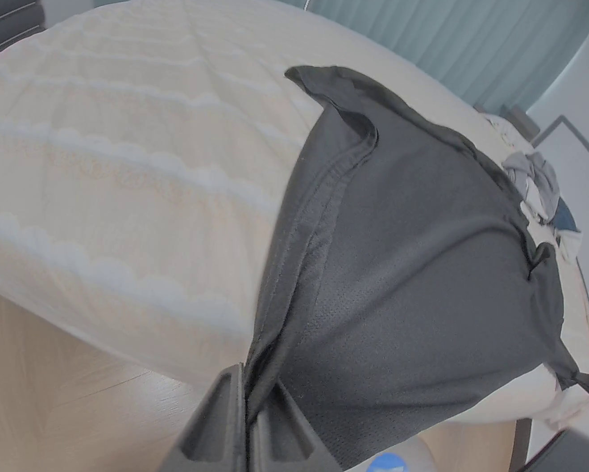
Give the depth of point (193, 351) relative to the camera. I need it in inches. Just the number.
4.1
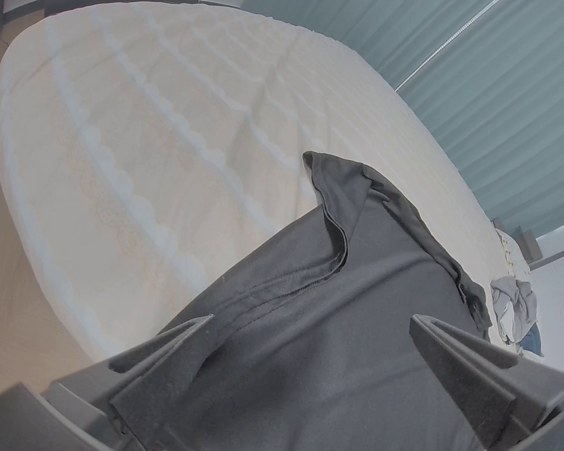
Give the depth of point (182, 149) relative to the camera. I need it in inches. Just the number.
6.8
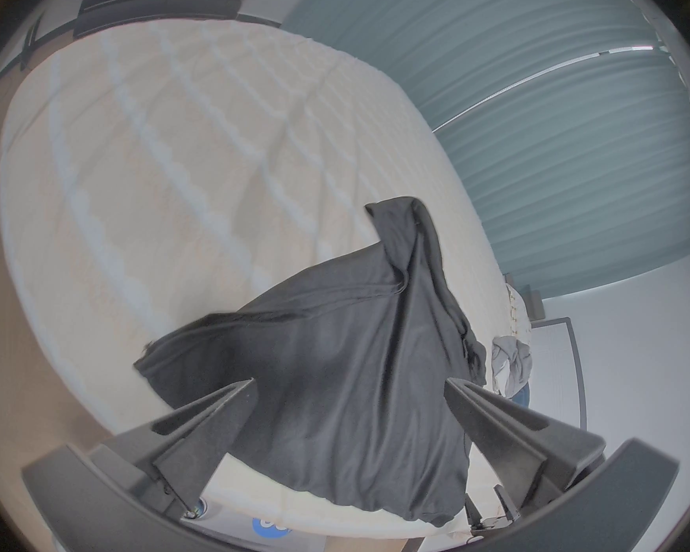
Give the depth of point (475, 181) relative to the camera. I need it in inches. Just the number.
48.8
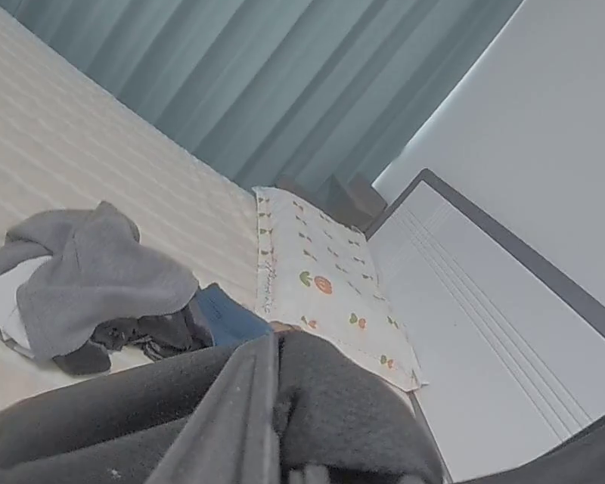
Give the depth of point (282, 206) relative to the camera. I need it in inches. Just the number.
47.5
